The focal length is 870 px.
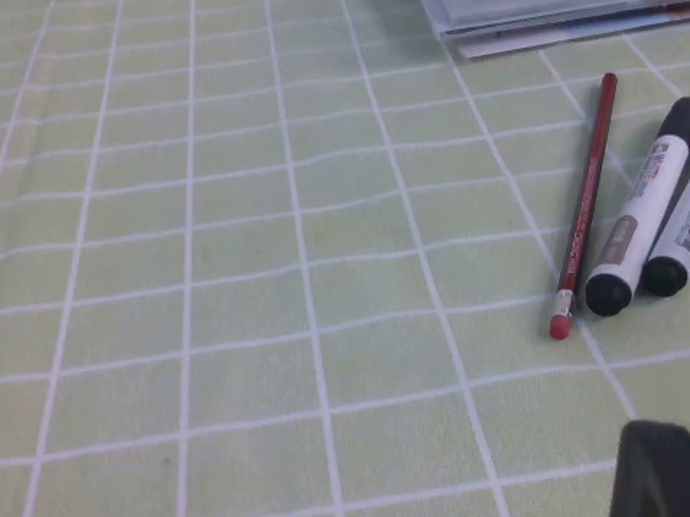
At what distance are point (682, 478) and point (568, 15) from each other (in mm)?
428

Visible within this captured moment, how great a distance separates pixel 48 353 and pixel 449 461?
0.524 ft

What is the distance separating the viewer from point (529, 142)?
0.414 m

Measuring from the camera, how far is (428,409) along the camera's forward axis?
0.291 metres

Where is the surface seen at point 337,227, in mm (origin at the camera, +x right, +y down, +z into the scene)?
(-3, -13, 377)

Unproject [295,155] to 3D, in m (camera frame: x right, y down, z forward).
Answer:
(-0.024, -0.050, 0.426)

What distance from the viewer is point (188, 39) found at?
544mm

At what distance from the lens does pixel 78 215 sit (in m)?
0.404

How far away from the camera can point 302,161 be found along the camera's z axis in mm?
422

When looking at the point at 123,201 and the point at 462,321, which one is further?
the point at 123,201

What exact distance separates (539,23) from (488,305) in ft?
0.700

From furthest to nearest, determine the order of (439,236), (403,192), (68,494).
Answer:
(403,192) > (439,236) > (68,494)

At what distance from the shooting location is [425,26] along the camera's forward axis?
52.4cm

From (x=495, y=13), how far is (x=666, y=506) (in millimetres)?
416

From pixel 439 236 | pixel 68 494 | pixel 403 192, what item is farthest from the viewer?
pixel 403 192

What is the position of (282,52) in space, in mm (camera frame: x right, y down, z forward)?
(-36, -119, 515)

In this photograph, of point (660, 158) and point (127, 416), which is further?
point (660, 158)

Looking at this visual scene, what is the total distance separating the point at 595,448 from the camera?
0.890 ft

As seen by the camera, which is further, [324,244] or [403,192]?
[403,192]

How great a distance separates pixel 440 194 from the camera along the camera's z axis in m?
0.388

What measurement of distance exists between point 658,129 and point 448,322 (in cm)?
16.2

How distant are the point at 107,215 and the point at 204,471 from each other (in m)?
0.162

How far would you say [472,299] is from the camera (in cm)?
33.1
